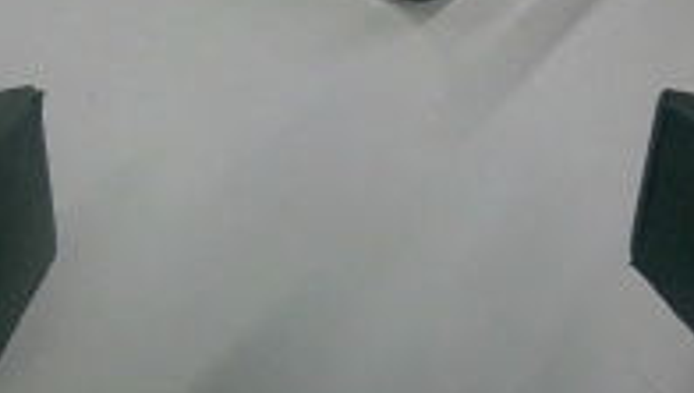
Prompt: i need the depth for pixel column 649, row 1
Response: around 20 centimetres

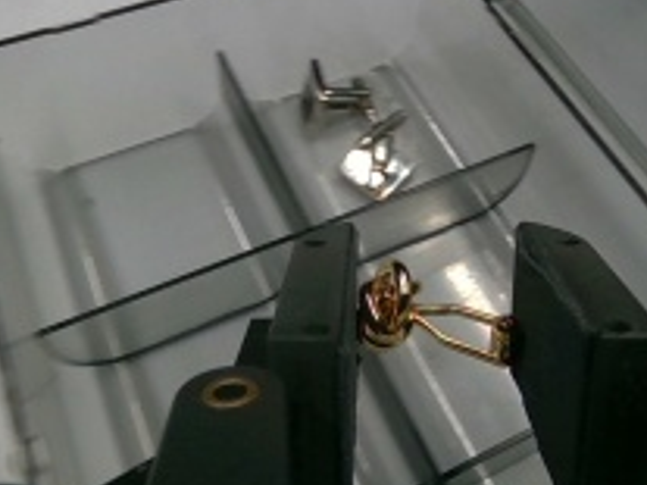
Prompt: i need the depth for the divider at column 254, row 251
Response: around 15 centimetres

